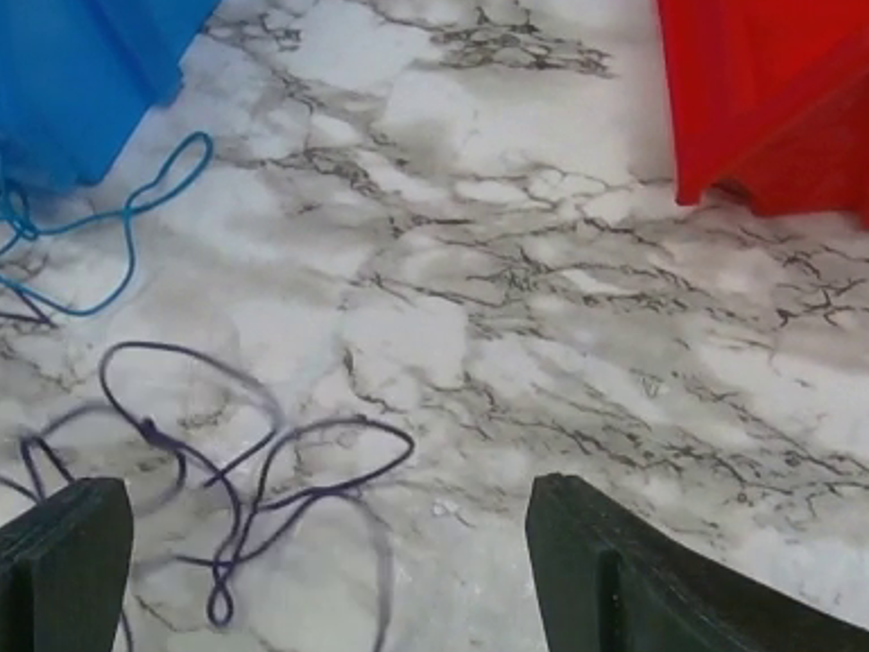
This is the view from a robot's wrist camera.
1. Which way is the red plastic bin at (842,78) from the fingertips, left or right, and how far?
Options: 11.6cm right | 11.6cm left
11.6cm right
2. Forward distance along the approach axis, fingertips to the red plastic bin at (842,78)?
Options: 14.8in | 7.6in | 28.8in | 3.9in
3.9in
